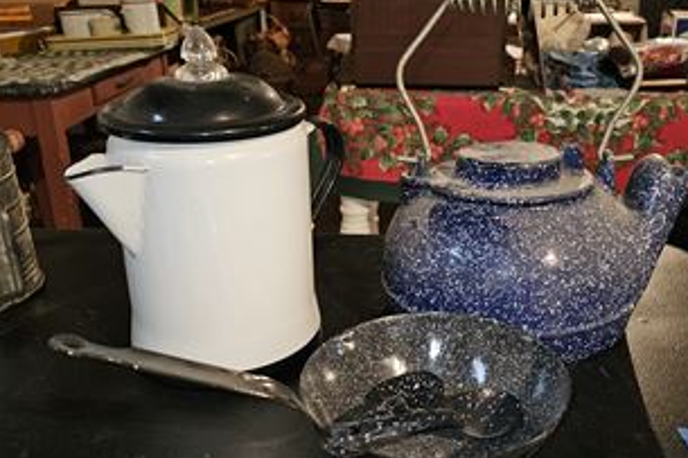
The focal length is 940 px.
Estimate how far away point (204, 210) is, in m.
0.66
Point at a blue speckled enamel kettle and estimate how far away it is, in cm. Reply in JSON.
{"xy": [533, 240], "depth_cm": 69.7}
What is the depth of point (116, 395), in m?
0.71
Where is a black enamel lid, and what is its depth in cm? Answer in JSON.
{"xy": [201, 111], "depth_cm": 66.3}
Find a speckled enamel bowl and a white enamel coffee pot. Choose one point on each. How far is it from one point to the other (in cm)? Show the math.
Speckled enamel bowl: at (459, 373), depth ≈ 69.2 cm
White enamel coffee pot: at (213, 217), depth ≈ 66.0 cm
Offset in the image plane ≈ 20.9 cm
Depth offset = 69.2 − 66.0 = 3.2 cm
Total distance = √(offset in the image plane² + depth offset²) = √(20.9² + 3.2²) = 21.1 cm
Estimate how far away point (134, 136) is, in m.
0.67
